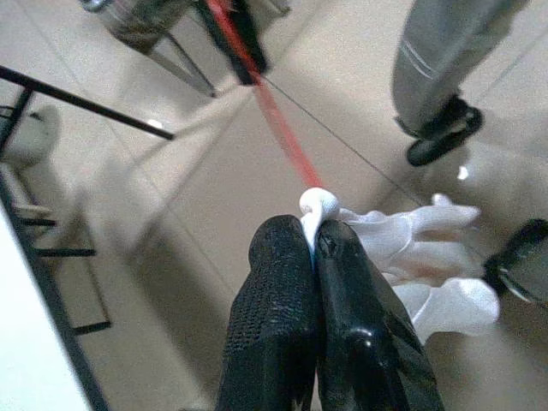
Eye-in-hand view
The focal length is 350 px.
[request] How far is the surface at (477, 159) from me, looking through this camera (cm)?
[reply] approx. 79.1 centimeters
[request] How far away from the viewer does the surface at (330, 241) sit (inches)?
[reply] approx. 3.0 inches
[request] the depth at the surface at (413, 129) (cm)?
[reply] approx. 54.8 centimeters
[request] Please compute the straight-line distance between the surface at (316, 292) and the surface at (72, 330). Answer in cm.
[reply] approx. 35.4 centimeters
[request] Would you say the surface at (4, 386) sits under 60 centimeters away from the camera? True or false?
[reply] true
